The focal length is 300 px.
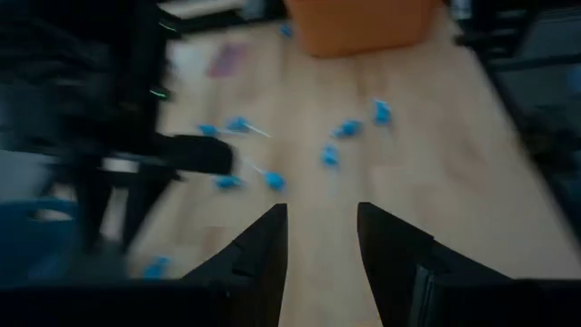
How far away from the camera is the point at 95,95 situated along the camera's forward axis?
185mm

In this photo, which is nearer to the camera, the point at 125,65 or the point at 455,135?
the point at 125,65

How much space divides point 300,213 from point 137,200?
21.0cm

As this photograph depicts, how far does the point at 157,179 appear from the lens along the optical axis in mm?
230

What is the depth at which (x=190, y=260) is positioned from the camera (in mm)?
381

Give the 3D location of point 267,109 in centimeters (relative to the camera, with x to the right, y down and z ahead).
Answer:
(-4.0, -9.5, 51.8)

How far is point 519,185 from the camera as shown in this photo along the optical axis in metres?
0.35

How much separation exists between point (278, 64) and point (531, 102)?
422 millimetres

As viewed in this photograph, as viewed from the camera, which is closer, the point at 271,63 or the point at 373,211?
the point at 373,211

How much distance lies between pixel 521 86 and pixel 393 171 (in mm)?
249

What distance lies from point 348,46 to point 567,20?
5.687ft

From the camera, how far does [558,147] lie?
334 mm

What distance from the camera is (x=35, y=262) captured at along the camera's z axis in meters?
0.41

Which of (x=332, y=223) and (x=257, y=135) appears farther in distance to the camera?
(x=257, y=135)

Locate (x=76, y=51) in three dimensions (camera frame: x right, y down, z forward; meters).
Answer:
(-0.144, -0.076, 0.197)

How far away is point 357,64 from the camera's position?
1.776ft

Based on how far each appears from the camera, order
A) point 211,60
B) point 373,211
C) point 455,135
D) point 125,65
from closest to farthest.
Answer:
point 373,211, point 125,65, point 455,135, point 211,60

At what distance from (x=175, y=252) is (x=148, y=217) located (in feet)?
0.55

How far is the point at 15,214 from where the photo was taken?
0.35 metres

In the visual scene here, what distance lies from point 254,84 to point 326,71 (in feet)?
0.46

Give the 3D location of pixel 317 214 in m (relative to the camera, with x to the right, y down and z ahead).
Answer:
(0.035, 0.067, 0.382)

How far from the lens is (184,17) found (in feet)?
2.52

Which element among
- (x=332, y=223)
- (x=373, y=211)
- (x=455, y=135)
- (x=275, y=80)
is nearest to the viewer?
(x=373, y=211)
